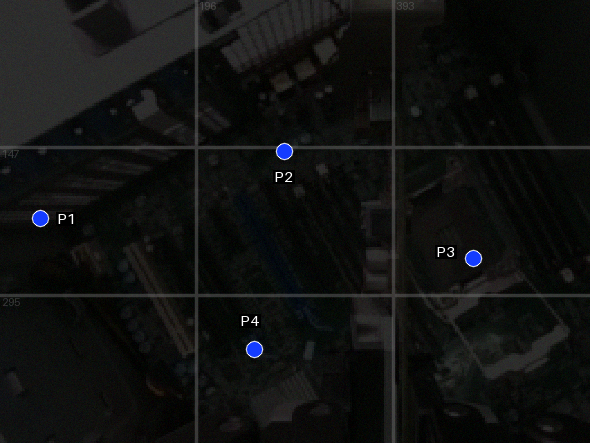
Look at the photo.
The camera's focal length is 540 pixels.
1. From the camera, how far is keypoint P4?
Around 38.4 centimeters.
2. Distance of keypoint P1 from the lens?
Around 34.8 centimeters.
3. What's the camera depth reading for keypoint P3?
Around 37.1 centimeters.
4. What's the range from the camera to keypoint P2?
Around 38.1 centimeters.
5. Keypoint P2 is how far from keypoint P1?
Around 16.1 centimeters.
